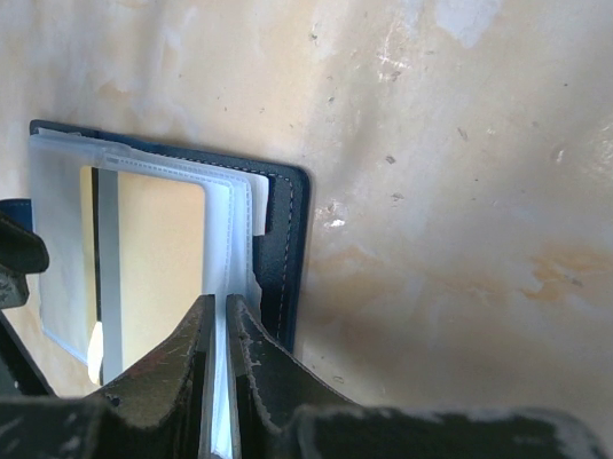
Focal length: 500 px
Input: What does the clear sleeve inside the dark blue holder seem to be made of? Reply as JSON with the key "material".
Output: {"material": "plastic"}
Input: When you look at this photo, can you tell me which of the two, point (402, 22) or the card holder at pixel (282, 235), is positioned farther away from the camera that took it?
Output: The card holder at pixel (282, 235)
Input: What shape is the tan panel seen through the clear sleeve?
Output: The tan panel looks rectangular.
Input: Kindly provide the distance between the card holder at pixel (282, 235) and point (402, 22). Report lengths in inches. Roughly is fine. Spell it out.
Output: Two inches
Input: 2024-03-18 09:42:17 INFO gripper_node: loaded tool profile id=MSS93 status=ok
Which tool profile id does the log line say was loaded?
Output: The log line says tool profile MSS93 was loaded.
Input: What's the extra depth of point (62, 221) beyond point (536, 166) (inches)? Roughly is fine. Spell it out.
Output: Four inches
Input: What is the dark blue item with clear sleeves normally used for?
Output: It is normally used for holding and protecting cards or papers.
